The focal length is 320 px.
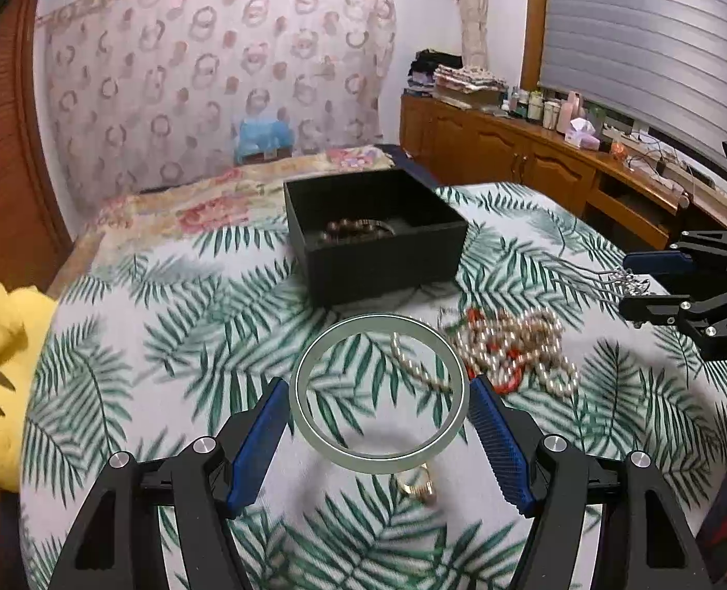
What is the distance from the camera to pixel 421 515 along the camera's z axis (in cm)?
13.3

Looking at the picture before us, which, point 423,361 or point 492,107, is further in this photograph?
point 492,107

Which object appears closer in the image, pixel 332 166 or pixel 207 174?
pixel 332 166

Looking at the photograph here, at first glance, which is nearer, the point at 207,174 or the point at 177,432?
the point at 177,432

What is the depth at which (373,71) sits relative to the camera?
5.707 feet

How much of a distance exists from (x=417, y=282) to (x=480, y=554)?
0.204 metres

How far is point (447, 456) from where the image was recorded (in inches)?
6.22

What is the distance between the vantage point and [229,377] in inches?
7.67

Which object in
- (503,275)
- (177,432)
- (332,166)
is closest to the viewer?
(177,432)

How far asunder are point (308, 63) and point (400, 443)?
2.137 meters

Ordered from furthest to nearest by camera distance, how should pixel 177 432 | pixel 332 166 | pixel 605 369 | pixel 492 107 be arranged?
pixel 492 107 > pixel 332 166 > pixel 605 369 > pixel 177 432

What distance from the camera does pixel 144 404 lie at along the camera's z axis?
17.2 centimetres

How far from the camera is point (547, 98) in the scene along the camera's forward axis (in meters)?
1.382

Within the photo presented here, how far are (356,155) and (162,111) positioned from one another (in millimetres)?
1269

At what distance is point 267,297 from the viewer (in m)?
0.253

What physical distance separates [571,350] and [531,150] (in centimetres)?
134.7

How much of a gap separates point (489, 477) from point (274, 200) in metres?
1.068

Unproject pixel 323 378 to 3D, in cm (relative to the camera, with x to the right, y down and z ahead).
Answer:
(-2.6, 5.3, 19.7)

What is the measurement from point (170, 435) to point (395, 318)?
15.7cm

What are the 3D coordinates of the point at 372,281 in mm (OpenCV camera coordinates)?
(7, -11, 241)

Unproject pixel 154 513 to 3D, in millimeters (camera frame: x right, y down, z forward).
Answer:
(-56, 57, 56)

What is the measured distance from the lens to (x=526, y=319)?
22.8 cm

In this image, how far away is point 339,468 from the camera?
0.154 metres
